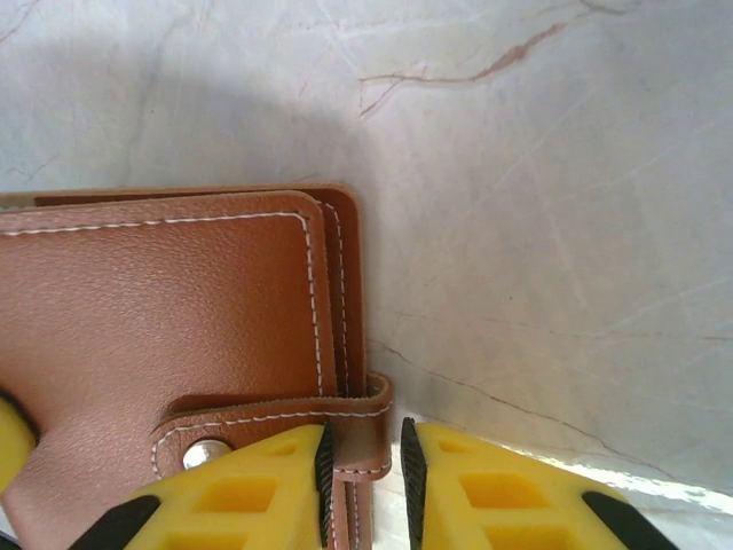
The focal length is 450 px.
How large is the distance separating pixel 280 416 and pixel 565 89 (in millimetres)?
74

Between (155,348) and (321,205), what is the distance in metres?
0.041

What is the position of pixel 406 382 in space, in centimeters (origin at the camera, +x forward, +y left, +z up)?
(9.5, -0.9, -2.2)

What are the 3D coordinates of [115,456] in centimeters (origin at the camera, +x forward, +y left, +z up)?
(9.4, 5.2, -3.8)

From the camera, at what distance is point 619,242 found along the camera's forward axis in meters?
0.066

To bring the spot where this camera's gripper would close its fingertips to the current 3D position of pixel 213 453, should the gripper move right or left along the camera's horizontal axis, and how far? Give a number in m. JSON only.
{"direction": "left", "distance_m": 0.031}

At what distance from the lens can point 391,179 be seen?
7.7 centimetres

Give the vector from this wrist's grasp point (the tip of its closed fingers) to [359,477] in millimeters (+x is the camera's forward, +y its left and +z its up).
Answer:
(2, 2, -7)

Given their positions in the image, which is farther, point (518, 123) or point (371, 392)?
point (371, 392)

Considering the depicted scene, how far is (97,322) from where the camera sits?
0.082 m

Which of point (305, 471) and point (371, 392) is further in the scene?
point (371, 392)

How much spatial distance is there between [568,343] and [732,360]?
0.073ft

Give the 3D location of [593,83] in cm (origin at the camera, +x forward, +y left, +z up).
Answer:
(5.9, -3.1, 2.6)

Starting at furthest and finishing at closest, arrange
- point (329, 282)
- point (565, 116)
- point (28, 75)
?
1. point (28, 75)
2. point (329, 282)
3. point (565, 116)

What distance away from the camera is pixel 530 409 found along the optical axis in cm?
8.4

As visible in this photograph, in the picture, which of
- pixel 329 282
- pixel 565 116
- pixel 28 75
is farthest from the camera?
pixel 28 75

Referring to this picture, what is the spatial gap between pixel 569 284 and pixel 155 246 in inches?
2.72

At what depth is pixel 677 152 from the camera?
59 millimetres

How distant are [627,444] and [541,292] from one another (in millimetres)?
32

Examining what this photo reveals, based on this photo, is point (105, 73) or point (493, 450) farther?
point (105, 73)

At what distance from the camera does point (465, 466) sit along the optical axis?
0.070m

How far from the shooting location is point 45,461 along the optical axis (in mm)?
94

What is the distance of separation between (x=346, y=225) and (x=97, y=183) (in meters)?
0.071

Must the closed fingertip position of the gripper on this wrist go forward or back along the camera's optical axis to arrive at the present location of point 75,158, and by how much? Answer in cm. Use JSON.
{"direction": "forward", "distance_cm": 1.8}

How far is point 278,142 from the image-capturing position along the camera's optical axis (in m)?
0.084

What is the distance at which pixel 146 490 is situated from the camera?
64 mm

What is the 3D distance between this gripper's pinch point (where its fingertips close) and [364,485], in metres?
0.017
